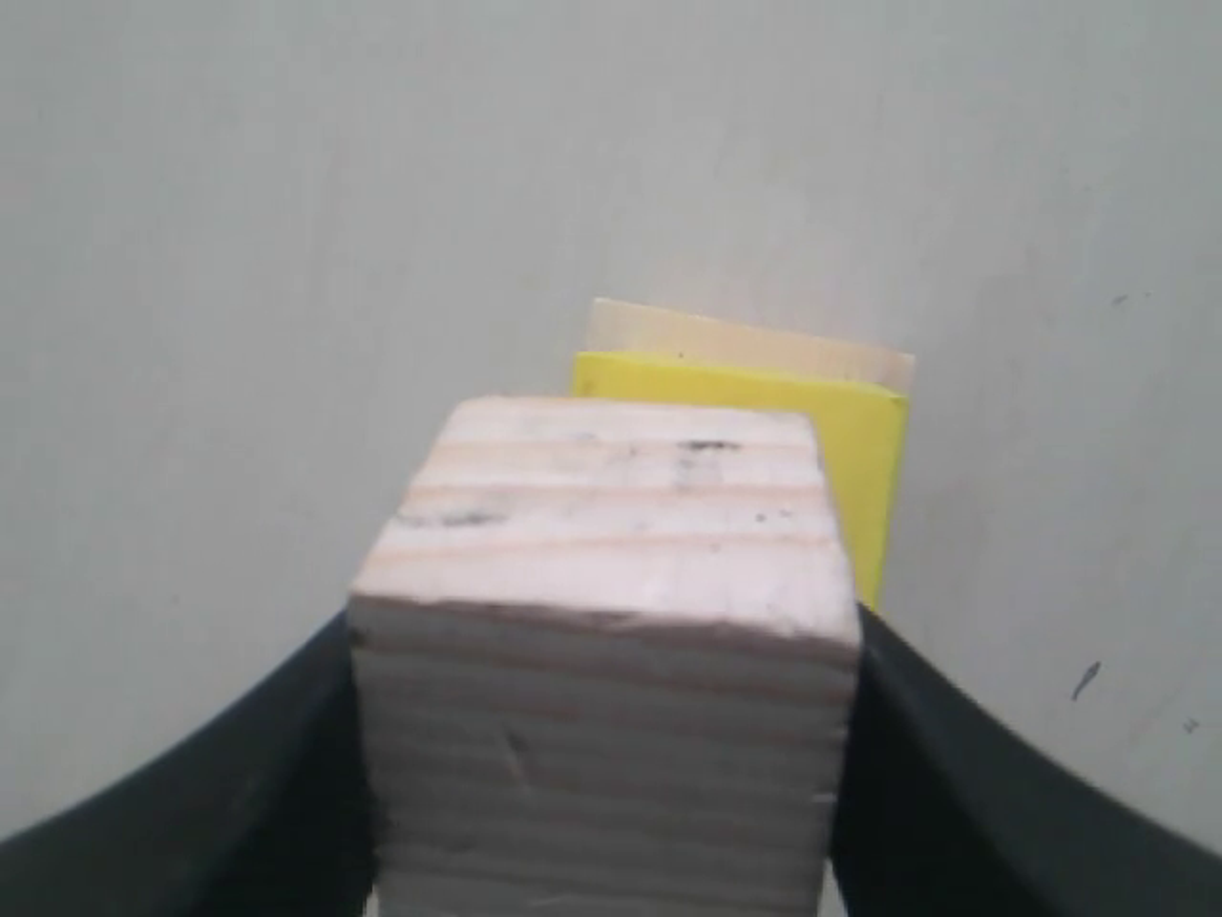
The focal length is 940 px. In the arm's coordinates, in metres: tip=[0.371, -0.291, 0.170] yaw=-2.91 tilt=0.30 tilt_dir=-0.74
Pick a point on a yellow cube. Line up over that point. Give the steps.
Yellow cube: pixel (850, 449)
Going straight down, the gripper lands at: (620, 666)
Error right in the image ≈ 0.032 m
Error up in the image ≈ 0.021 m
Image right, in the arm's axes = (cos(yaw), sin(yaw)) = (cos(-2.91), sin(-2.91)) = (-0.973, -0.230)
Image up, in the arm's axes = (-sin(yaw), cos(yaw)) = (0.230, -0.973)
Move = error right × image right + error up × image up = 0.032 × (-0.973, -0.230) + 0.021 × (0.230, -0.973) = (-0.026, -0.028) m
New position = tip + move = (0.371, -0.291) + (-0.026, -0.028) = (0.345, -0.319) m
Distance to move = √((-0.026)² + (-0.028)²) = 0.038 m
Lined up before the move (within 0.02 m)? 0.038 ≥ 0.02, so no
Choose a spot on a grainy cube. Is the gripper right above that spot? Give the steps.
Grainy cube: pixel (611, 652)
Going straight down, the gripper lands at: (620, 666)
Error right in the image ≈ 0.005 m
Error up in the image ≈ 0.015 m
Image right, in the arm's axes = (cos(yaw), sin(yaw)) = (cos(-2.91), sin(-2.91)) = (-0.973, -0.230)
Image up, in the arm's axes = (-sin(yaw), cos(yaw)) = (0.230, -0.973)
Move = error right × image right + error up × image up = 0.005 × (-0.973, -0.230) + 0.015 × (0.230, -0.973) = (-0.001, -0.016) m
New position = tip + move = (0.371, -0.291) + (-0.001, -0.016) = (0.370, -0.307) m
Distance to move = √((-0.001)² + (-0.016)²) = 0.016 m
Lined up (within 0.02 m)? 0.016 < 0.02, so yes
